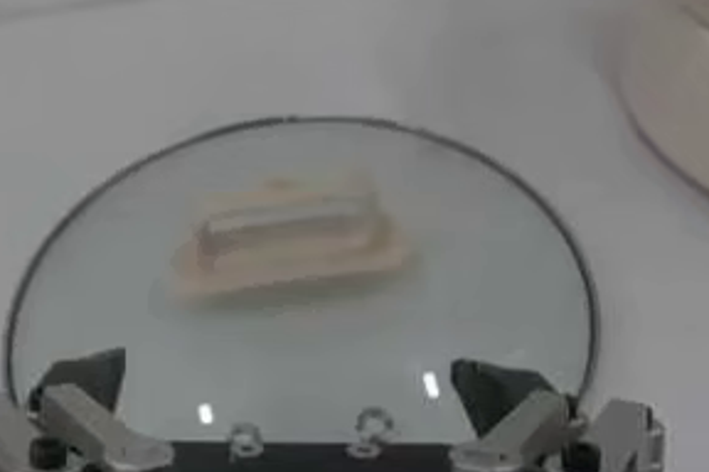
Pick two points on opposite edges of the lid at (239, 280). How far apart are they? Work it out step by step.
Physical span: about 28.6 cm
Opposite edges: (23, 280), (589, 280)
Span in the image = 589 - 23 = 566 px
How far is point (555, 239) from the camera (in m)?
0.40
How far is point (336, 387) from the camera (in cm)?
35.6
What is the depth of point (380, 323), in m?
0.38
